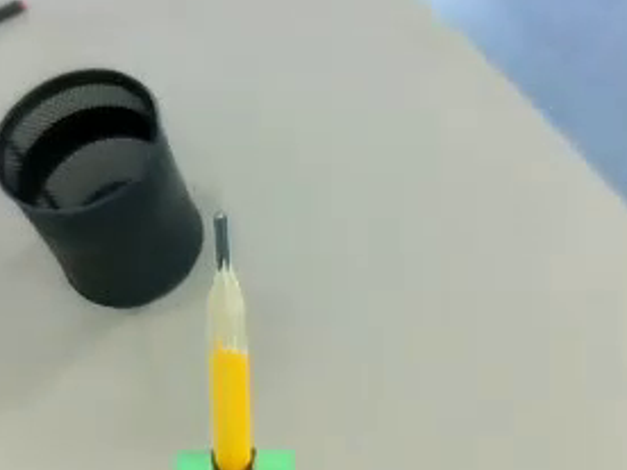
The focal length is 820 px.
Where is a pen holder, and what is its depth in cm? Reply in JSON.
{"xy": [82, 162], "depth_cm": 41.9}
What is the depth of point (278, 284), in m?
0.429
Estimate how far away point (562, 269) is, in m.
0.404
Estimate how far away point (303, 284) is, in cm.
42.7
